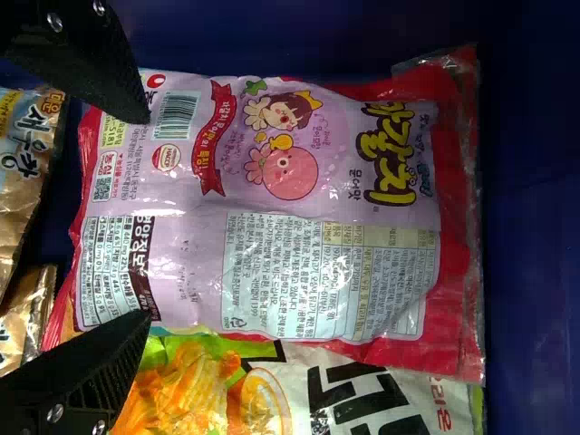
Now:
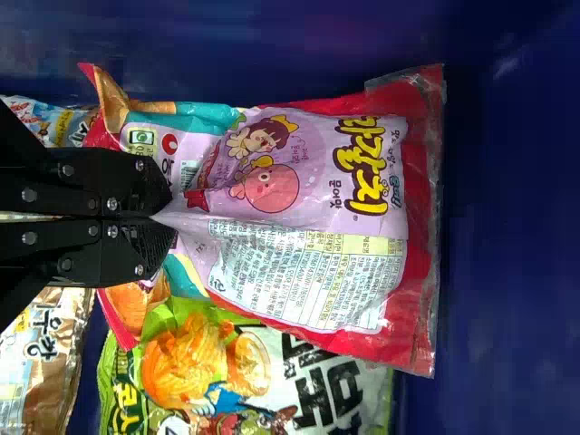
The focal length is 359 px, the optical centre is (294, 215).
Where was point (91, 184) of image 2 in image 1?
out of view
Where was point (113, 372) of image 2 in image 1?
hidden
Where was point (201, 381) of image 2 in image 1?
out of view
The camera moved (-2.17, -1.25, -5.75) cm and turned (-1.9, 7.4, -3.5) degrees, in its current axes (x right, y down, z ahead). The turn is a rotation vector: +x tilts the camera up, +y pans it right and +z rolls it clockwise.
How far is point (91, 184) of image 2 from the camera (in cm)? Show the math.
Same point in image 1: out of view, so can't triangulate
Estimated depth ≈ 12.4 cm
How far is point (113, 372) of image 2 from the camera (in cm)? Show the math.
Same point in image 1: hidden, so can't triangulate
Estimated depth ≈ 23.5 cm
